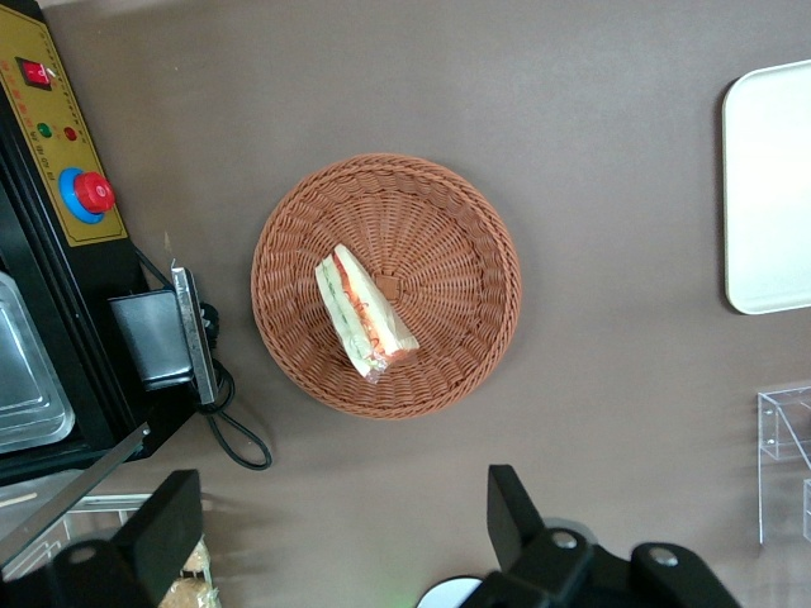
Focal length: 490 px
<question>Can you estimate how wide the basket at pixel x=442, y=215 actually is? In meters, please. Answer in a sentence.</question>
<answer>I'd say 0.293 m.</answer>
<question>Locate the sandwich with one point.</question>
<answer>x=361, y=313</answer>
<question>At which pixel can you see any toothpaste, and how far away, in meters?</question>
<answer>I don't see the toothpaste anywhere in the frame.</answer>
